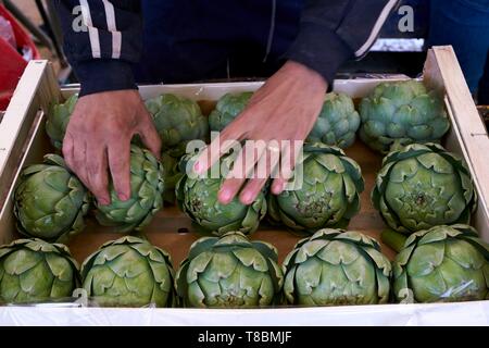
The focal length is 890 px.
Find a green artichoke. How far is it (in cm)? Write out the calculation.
Location: (337, 270)
Endpoints: (284, 271), (390, 270)
Size in pixels = sqrt((390 - 284)**2 + (271 - 270)**2) = 106 px
Actual size ~ 11.5 cm
Depth = focal length * actual size / size in pixels = 890 * 11.5 / 106 = 96.6 cm
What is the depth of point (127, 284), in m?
0.969
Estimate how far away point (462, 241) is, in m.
0.985
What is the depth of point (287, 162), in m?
1.038
